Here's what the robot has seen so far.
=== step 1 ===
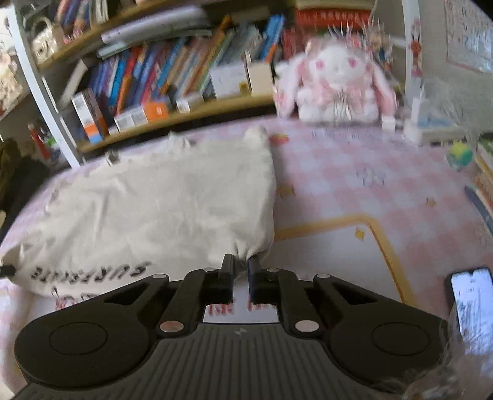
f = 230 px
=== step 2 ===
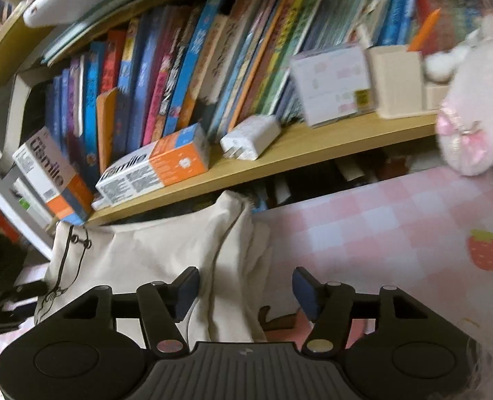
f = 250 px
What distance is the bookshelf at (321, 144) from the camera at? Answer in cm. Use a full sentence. The scene depth at the bookshelf at (321, 144) is 24.0 cm.
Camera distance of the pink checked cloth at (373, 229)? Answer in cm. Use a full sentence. The depth of the pink checked cloth at (373, 229) is 19.1 cm.
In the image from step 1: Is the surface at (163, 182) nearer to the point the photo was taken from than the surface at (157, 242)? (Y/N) N
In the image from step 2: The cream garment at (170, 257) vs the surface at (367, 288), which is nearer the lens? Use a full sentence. Between the cream garment at (170, 257) and the surface at (367, 288), the one closer to the camera is the surface at (367, 288).
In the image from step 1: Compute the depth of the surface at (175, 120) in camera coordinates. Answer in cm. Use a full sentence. The z-distance from the camera to the surface at (175, 120) is 49.7 cm.
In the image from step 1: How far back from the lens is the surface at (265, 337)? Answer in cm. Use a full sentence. The z-distance from the camera to the surface at (265, 337) is 5.4 cm.
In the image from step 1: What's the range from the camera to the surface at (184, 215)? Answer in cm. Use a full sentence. The scene depth at the surface at (184, 215) is 28.6 cm.
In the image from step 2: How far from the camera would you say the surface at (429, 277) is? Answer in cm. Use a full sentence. The camera sees the surface at (429, 277) at a depth of 14.0 cm.
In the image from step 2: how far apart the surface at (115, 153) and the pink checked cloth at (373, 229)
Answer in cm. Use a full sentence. distance from the surface at (115, 153) to the pink checked cloth at (373, 229) is roughly 32.1 cm
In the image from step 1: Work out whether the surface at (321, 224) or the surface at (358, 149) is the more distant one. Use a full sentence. For the surface at (321, 224) versus the surface at (358, 149), the deeper object is the surface at (358, 149).
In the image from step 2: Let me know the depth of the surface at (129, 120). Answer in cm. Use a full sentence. The surface at (129, 120) lies at roughly 29.0 cm from the camera.
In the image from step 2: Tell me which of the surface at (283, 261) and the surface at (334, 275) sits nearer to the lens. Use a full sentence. Between the surface at (334, 275) and the surface at (283, 261), the nearer to the camera turns out to be the surface at (334, 275).
